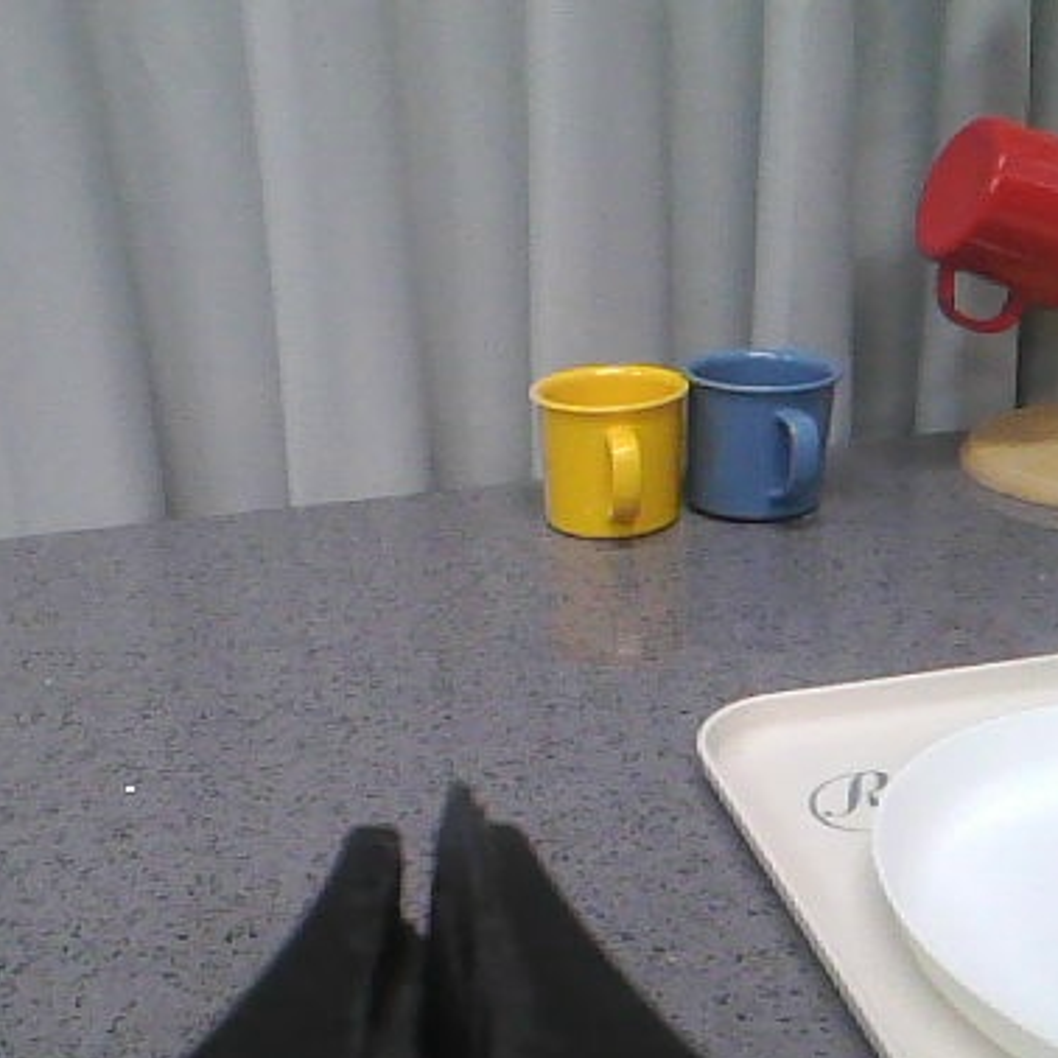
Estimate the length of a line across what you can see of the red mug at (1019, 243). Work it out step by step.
Physical span ≈ 9.2 cm
Edge pixels: (998, 330), (1047, 131)
Span in the image = √((1047 - 998)² + (330 - 131)²) = 205 px
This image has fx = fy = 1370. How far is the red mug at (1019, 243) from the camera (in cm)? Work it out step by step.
Distance = focal length · physical span / span in the image = 1370 · 9.2 / 205 = 61.5 cm
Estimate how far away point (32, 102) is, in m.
0.65
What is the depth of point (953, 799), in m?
0.42
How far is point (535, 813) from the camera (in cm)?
45.0
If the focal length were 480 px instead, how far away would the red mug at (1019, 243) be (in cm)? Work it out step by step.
Distance = focal length · physical span / span in the image = 480 · 9.2 / 205 = 21.5 cm
